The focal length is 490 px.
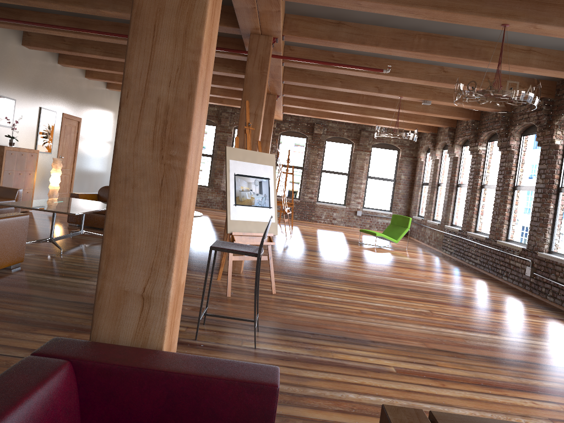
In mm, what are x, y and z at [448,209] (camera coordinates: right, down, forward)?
(4132, 498, 12101)

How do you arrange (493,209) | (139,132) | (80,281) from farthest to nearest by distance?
(493,209)
(80,281)
(139,132)

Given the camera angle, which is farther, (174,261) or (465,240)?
(465,240)

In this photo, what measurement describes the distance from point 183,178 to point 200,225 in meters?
9.27

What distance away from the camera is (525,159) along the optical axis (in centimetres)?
887

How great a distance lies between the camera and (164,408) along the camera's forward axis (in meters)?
1.66

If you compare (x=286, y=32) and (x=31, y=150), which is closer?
(x=286, y=32)

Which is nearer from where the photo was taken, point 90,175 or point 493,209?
point 493,209

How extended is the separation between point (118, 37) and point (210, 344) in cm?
577

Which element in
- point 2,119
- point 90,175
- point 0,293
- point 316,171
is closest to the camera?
point 0,293

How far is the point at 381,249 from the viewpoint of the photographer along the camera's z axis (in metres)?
11.1

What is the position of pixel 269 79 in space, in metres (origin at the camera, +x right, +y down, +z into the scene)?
(-0.23, -2.03, 9.00)

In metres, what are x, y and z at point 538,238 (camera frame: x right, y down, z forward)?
(4.06, 0.79, 7.73)

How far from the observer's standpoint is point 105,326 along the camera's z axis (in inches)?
74.2

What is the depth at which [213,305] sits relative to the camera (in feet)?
15.3

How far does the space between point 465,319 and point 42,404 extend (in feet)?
16.3

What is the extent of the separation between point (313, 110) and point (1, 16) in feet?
26.0

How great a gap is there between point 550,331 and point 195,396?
5.09 metres

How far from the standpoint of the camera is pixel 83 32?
7068 millimetres

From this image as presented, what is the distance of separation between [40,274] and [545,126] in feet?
24.5

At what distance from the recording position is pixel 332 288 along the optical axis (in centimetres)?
619

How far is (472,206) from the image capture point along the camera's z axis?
34.9ft

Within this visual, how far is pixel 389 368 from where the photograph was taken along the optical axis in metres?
3.63
